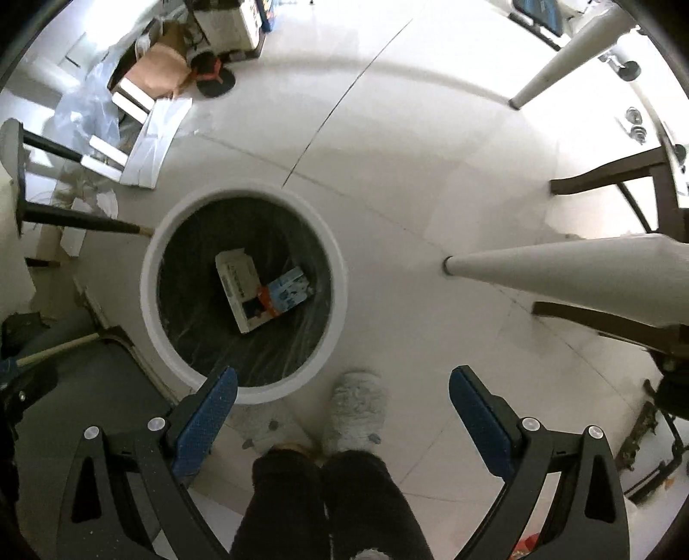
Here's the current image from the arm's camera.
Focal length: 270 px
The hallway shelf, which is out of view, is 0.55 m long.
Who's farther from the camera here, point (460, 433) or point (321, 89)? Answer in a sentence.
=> Comparing point (460, 433) with point (321, 89), the object at greater depth is point (460, 433).
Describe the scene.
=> The view looks down on a pale tiled floor with a round, white-rimmed bin lined in dark plastic. A person in dark trousers and fuzzy slippers stands at the bottom, between two gripper fingers with blue pads. Furniture legs stand on the right, and assorted clutter sits at the upper left.
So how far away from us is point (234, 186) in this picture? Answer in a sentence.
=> In camera coordinates, point (234, 186) has a depth of 0.270 m.
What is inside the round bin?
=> A small, mostly white box with a blue and red part is in the bin.
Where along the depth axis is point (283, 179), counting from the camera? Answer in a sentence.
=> The distance from the camera to point (283, 179) is 0.432 m.
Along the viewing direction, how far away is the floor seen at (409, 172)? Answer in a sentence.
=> Seen from the camera, the floor seen at (409, 172) lies at a depth of 0.439 m.
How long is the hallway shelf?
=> 0.55 m
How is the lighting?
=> It is bright overall, with some washed-out areas toward the upper right.
